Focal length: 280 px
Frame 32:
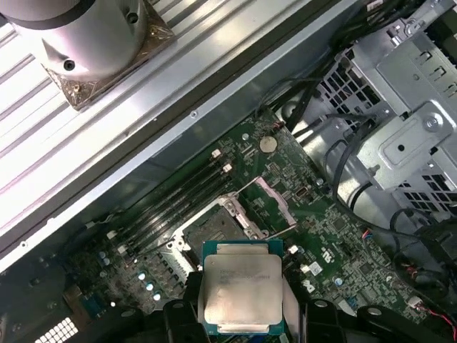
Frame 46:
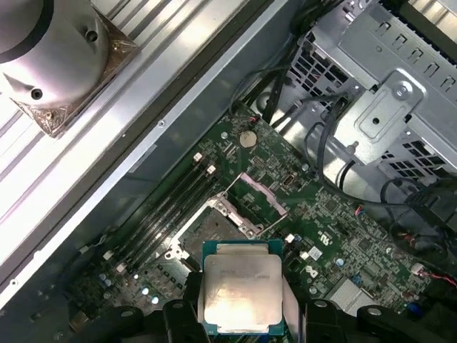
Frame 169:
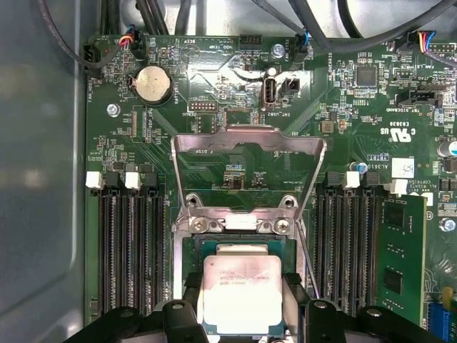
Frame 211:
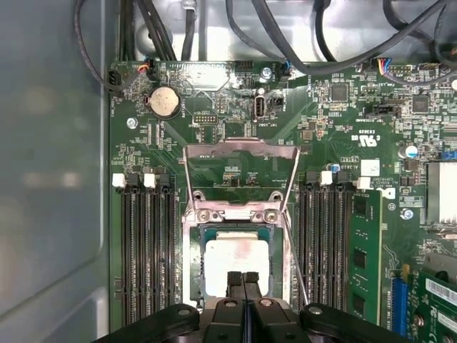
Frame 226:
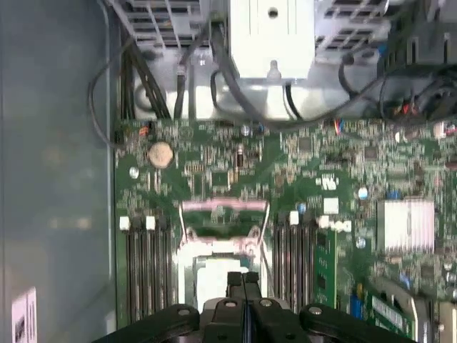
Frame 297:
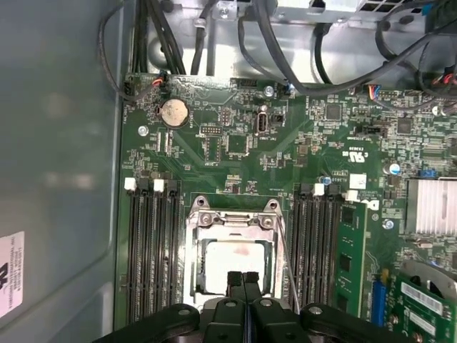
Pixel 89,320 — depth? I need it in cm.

18.4 centimeters

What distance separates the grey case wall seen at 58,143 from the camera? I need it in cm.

13.3 centimeters

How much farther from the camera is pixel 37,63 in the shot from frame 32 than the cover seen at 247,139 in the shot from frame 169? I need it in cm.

25.7 centimeters

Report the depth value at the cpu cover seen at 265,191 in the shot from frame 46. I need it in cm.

32.2 centimeters

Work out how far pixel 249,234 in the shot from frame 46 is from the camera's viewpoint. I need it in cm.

31.8 centimeters

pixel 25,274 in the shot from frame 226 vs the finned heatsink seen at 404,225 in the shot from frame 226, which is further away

the finned heatsink seen at 404,225 in the shot from frame 226

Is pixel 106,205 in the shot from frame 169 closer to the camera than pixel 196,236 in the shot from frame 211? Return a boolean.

true

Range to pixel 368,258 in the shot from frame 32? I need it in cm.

32.1 centimeters

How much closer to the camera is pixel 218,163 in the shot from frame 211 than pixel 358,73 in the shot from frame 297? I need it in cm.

3.5 centimeters

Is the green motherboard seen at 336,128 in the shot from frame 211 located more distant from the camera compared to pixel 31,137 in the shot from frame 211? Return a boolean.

true

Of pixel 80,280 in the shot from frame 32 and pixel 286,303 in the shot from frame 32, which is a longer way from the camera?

pixel 80,280 in the shot from frame 32

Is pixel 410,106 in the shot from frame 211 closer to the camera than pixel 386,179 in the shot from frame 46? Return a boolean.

true

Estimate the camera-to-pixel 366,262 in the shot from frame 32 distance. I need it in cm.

32.1 centimeters

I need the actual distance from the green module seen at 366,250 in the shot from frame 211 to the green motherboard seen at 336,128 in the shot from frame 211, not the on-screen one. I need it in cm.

8.3 centimeters

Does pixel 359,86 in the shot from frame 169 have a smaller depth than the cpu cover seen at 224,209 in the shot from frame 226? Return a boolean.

true

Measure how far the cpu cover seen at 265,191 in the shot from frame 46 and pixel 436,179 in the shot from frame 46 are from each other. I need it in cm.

17.3 centimeters

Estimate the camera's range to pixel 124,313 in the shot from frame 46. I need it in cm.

10.5 centimeters

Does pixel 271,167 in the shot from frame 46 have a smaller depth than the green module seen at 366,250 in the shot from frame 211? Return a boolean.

false

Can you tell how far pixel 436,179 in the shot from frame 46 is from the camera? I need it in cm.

28.4 centimeters

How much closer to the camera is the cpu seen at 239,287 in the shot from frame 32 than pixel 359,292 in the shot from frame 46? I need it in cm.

15.8 centimeters

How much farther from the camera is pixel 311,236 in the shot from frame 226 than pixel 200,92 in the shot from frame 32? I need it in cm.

5.5 centimeters

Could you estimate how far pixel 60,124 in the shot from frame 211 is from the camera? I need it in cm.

14.5 centimeters

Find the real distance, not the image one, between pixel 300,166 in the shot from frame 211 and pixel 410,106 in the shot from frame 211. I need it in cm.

8.9 centimeters

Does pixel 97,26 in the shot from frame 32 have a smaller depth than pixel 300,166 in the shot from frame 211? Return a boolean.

false

